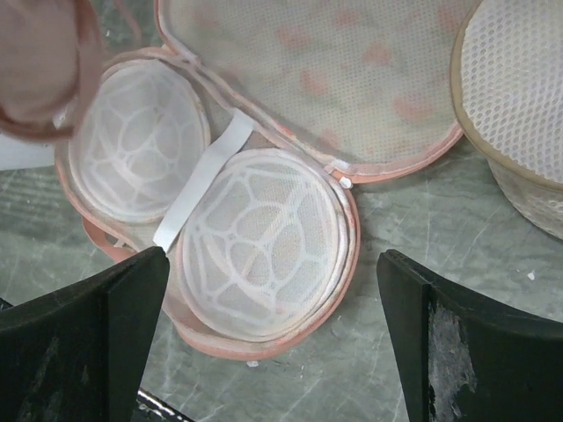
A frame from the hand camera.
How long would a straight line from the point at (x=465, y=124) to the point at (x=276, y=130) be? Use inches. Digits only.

5.8

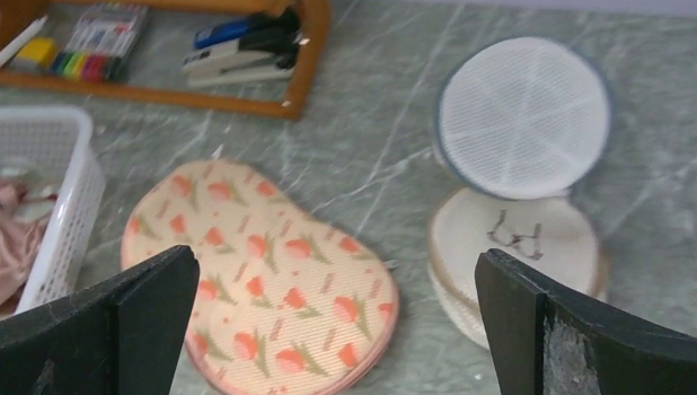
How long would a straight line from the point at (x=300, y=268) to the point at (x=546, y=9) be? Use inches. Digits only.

19.1

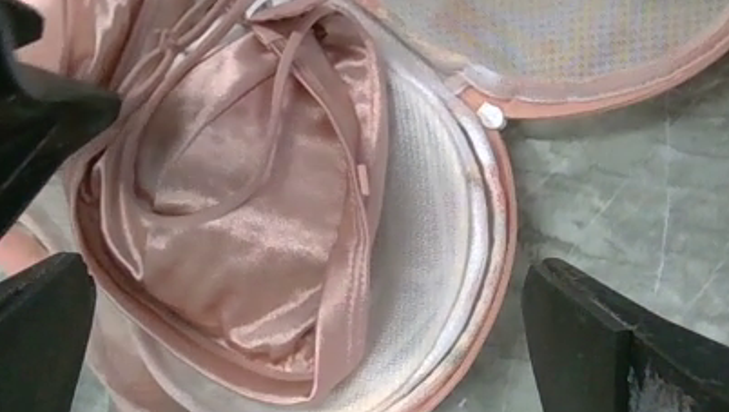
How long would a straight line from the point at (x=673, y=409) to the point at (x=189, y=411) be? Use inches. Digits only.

8.9

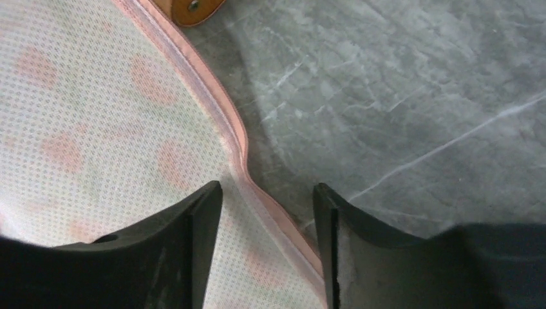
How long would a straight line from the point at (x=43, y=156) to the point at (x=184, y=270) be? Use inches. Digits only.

4.5

